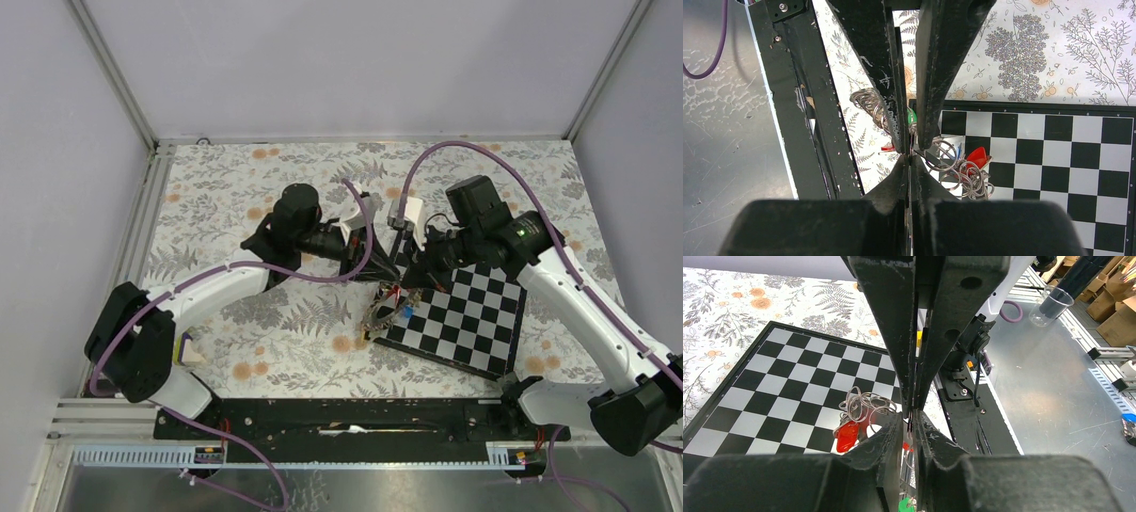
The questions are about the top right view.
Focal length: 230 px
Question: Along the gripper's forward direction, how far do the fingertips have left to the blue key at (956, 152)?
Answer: About 10.7 cm along the axis.

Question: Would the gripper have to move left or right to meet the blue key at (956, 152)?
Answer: Right for the blue key at (956, 152).

